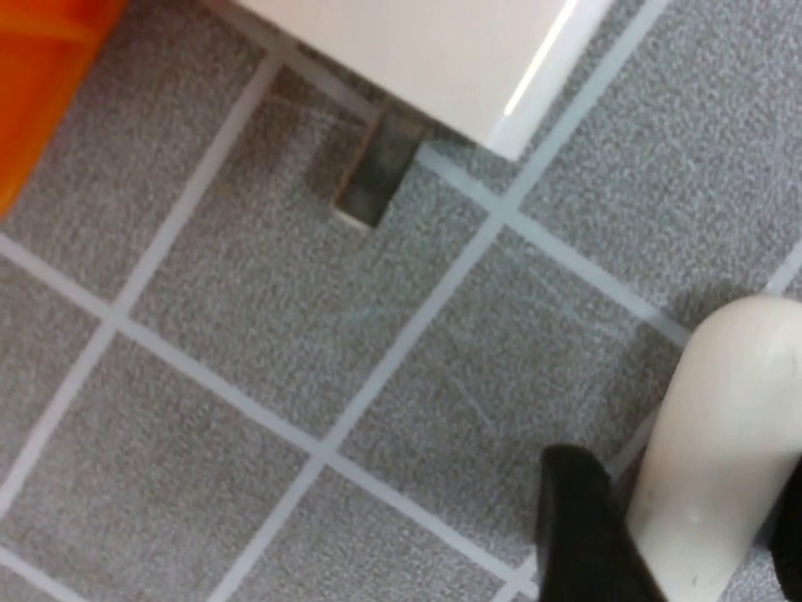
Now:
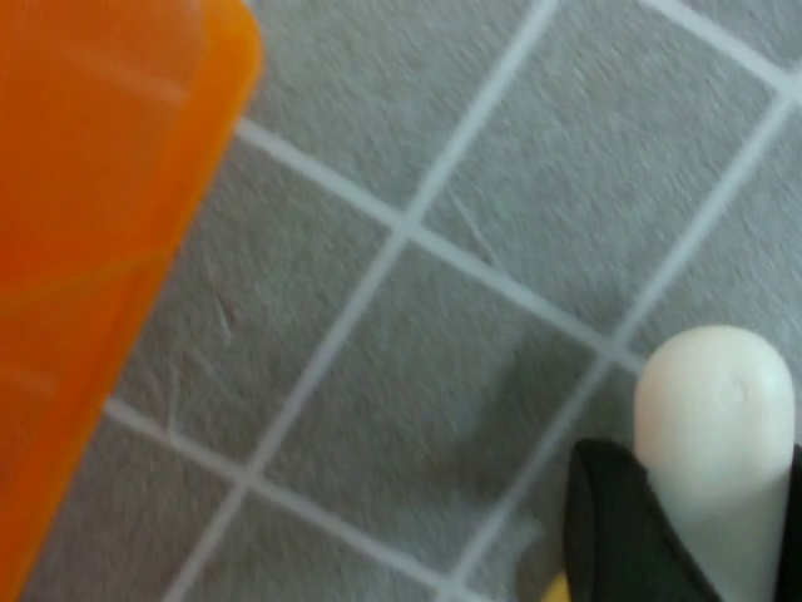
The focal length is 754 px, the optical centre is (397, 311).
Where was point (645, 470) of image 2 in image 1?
on the gripper
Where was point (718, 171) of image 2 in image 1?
out of view
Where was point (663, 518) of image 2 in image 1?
on the gripper
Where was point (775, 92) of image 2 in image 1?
out of view
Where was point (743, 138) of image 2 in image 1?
out of view
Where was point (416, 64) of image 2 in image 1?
out of view
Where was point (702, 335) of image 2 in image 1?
moved
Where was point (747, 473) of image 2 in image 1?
moved
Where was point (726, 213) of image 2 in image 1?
out of view
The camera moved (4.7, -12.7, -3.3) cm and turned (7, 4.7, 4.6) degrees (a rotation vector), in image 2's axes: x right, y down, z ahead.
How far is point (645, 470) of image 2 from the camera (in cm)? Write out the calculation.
Match in image 1: it moves with the camera, so can't triangulate
Estimated depth ~ 10.1 cm
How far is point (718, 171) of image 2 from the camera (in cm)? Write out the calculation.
Match in image 1: out of view, so can't triangulate
Estimated depth ~ 14.1 cm
